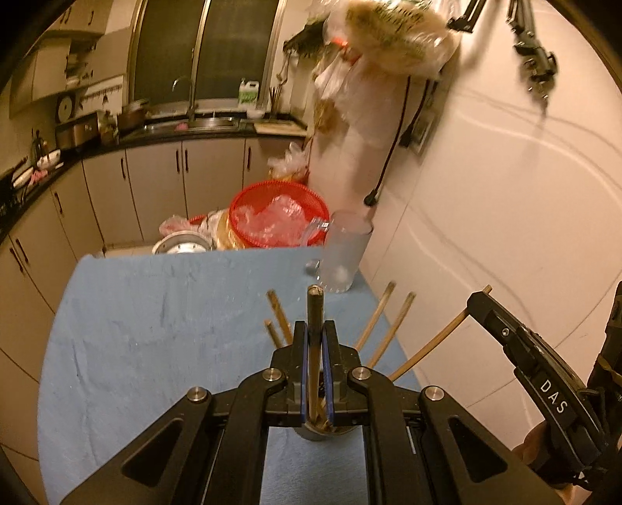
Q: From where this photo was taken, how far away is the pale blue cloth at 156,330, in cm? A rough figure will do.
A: I'd estimate 33cm.
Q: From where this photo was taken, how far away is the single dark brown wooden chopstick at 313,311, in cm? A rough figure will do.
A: I'd estimate 11cm.
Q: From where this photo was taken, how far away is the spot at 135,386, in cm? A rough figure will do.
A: I'd estimate 26cm.
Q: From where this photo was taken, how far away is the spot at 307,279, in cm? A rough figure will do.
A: I'd estimate 50cm.
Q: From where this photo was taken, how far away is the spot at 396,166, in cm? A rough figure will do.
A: I'd estimate 54cm.
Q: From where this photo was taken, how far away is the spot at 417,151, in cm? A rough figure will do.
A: I'd estimate 46cm.
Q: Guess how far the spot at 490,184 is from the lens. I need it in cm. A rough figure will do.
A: It's about 30cm away.
